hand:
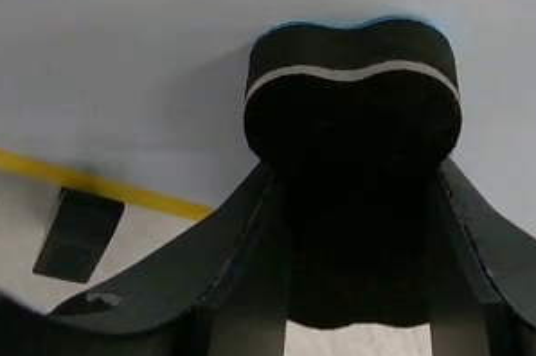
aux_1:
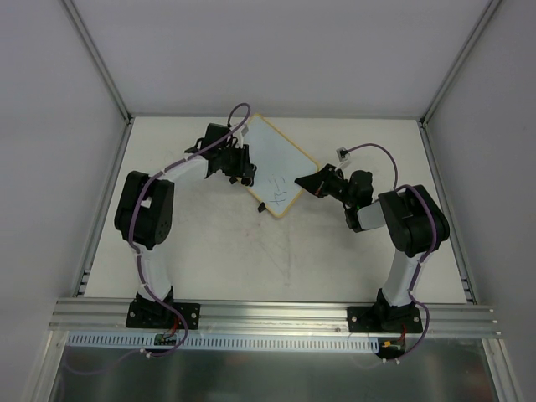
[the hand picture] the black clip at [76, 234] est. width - 1.3 cm.
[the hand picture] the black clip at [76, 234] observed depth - 15.9 cm.
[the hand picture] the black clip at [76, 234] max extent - 2.1 cm.
